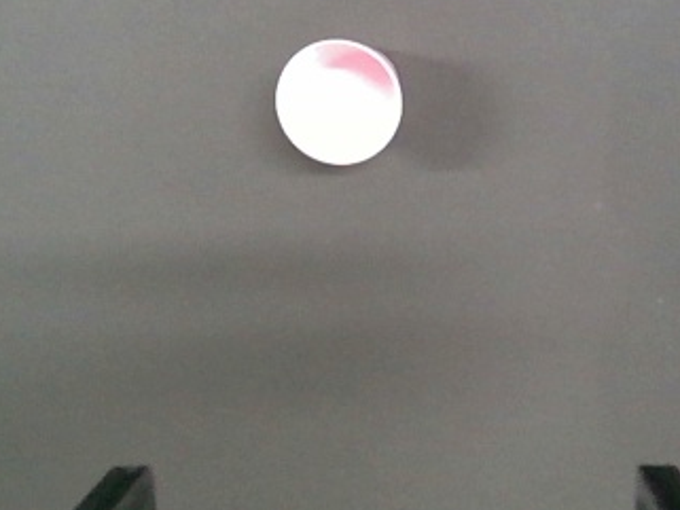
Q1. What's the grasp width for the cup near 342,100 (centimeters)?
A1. Approx. 8.4 centimeters.

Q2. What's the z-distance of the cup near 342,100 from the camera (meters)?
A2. Approx. 0.553 meters.

